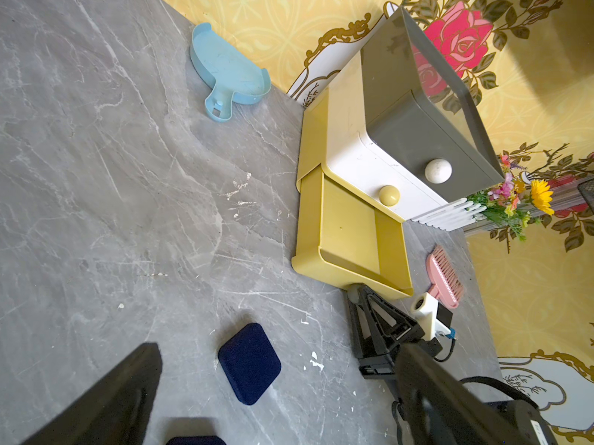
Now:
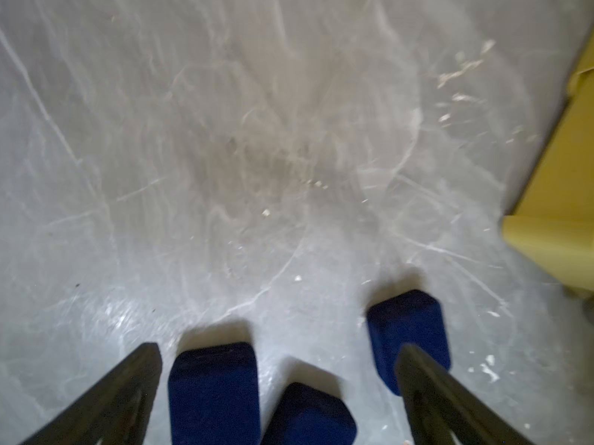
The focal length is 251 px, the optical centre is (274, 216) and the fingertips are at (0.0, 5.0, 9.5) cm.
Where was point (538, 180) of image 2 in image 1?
[297, 236]
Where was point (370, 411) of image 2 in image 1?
[243, 436]
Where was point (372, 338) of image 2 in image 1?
[226, 373]
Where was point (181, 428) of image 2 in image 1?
out of view
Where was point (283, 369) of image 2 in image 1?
[158, 433]
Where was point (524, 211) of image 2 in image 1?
[296, 254]
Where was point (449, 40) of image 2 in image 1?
[226, 176]
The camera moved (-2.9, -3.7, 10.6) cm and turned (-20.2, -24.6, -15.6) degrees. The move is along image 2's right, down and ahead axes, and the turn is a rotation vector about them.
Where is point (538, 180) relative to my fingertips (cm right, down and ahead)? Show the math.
Match in image 1: (297, 236)
Lens distortion: small
Corrected for the turn = (297, 236) rotated by (20.2, 24.6, 15.6) degrees = (426, 165)
Disparity in x = 426 - 538 = -112 px
Pixels from centre = 426 - 274 = 152 px
Depth = (focal length × move right - pixels from centre × move ahead) / disparity = (251 × (-2.9) - 152 × 10.6) / (-112) = (-727.9 - 1611.2) / (-112) = -2339.1 / (-112) = 20.9 cm
Right of the camera ≈ 22.1 cm
Down from the camera ≈ -2.8 cm
From the fingertips = (right, down, depth) - fingertips = (22.1, -2.8, 20.9) - (0.0, 5.0, 9.5) = (22.1, -7.8, 11.4) cm
Between the fingers? no
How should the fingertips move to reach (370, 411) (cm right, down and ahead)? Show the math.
Match in image 1: (243, 436)
Lens distortion: small
Corrected for the turn = (243, 436) rotated by (20.2, 24.6, 15.6) degrees = (311, 313)
Disparity in y = 313 - 411 = -98 px
Pixels from centre = 313 - 216 = 97 px
Depth = (focal length × move down - pixels from centre × move ahead) / disparity = (251 × (-3.7) - 97 × 10.6) / (-98) = (-928.7 - 1028.2) / (-98) = -1956.9 / (-98) = 20.0 cm
Right of the camera ≈ 7.7 cm
Down from the camera ≈ 14.6 cm
From the fingertips = (right, down, depth) - fingertips = (7.7, 14.6, 20.0) - (0.0, 5.0, 9.5) = (7.7, 9.6, 10.5) cm
Between the fingers? no
